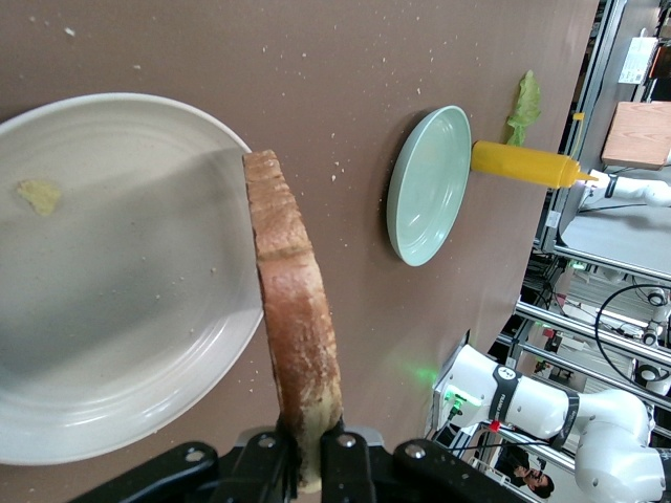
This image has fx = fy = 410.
Q: Give me the depth of the surface at (244, 91).
A: Around 10.5 inches.
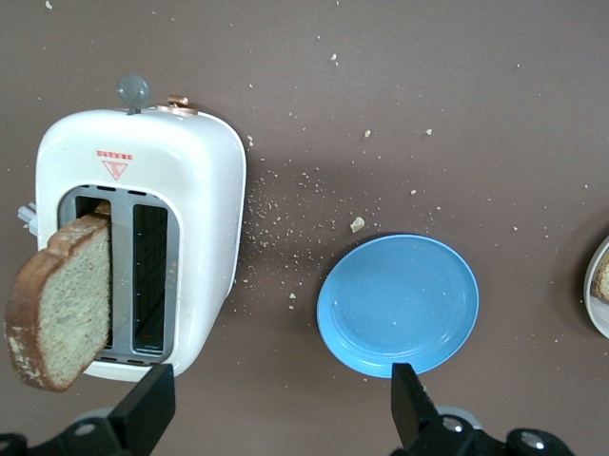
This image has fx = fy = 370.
Q: Give me the depth of the surface at (324, 369).
A: Around 19.7 inches.
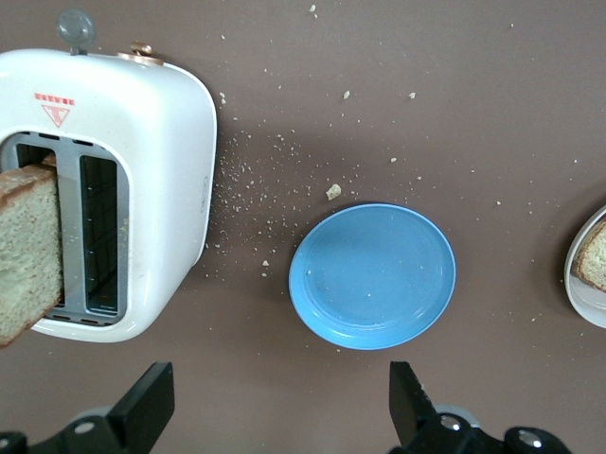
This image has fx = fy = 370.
Q: Give me the depth of the surface at (129, 231).
A: Around 10.3 inches.
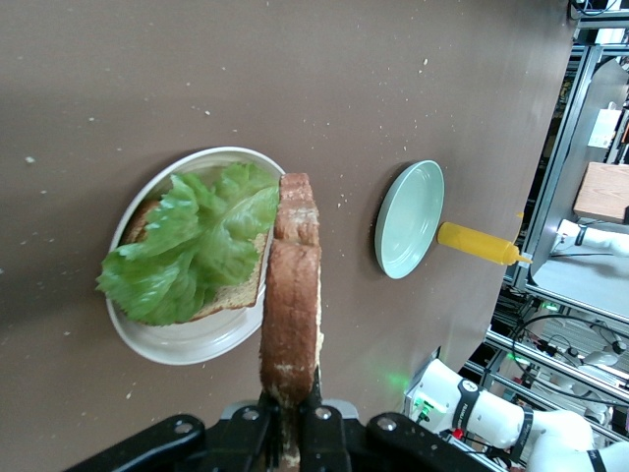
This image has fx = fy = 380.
Q: Give me the depth of the surface at (411, 386).
A: Around 40.1 inches.
